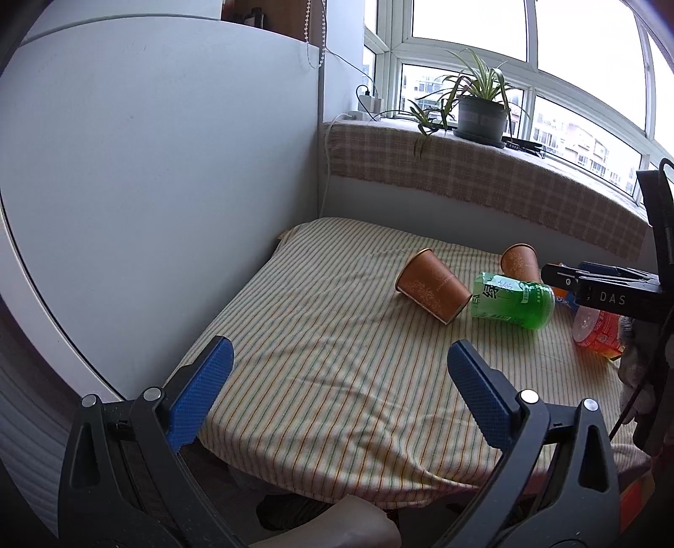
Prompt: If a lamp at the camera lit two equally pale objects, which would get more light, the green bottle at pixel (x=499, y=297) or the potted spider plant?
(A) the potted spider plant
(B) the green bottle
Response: (B) the green bottle

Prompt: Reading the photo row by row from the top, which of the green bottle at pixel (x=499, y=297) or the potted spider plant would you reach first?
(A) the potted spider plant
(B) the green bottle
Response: (A) the potted spider plant

